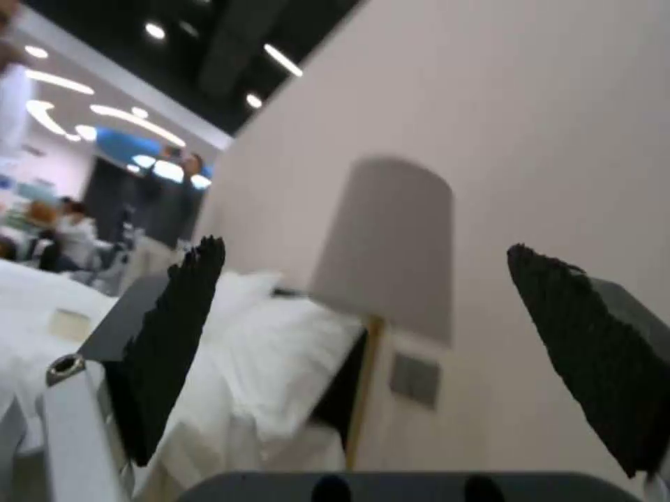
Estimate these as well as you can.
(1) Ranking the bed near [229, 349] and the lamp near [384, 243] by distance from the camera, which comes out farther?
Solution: the bed
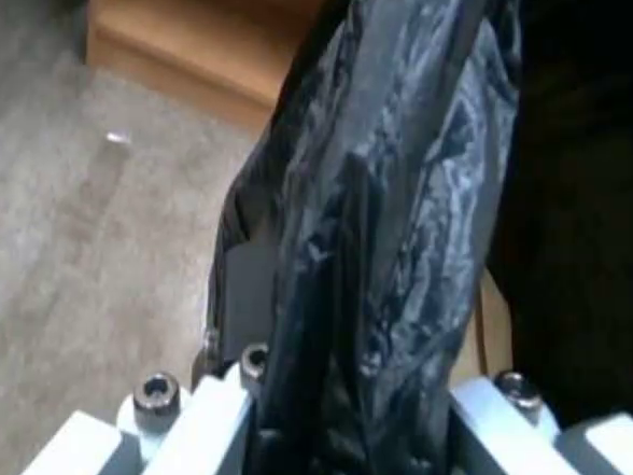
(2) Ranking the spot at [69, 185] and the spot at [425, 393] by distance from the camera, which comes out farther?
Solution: the spot at [69, 185]
